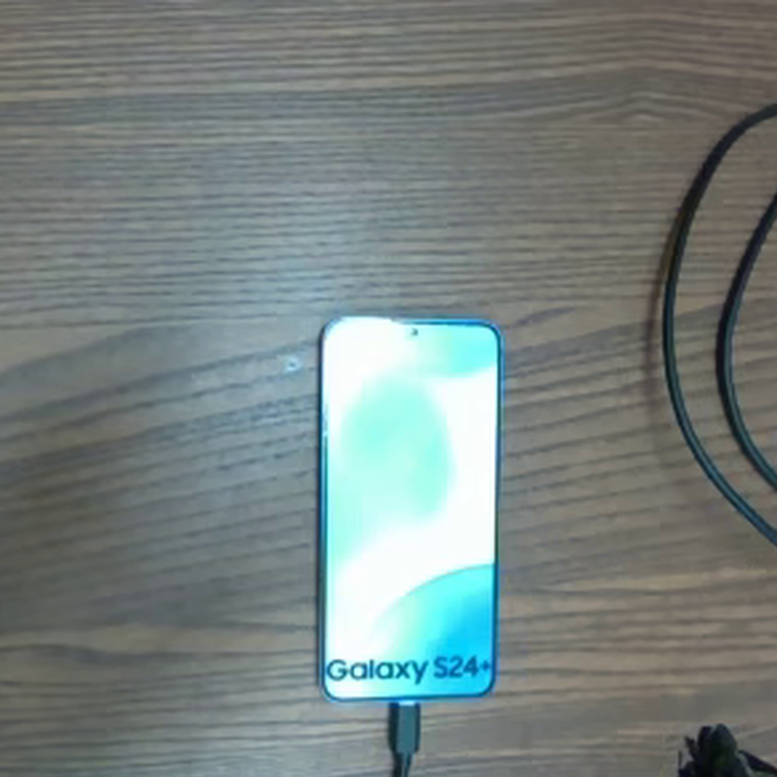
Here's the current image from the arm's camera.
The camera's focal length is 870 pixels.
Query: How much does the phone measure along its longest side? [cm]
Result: 16 centimetres
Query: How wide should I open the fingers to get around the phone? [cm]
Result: 7 centimetres
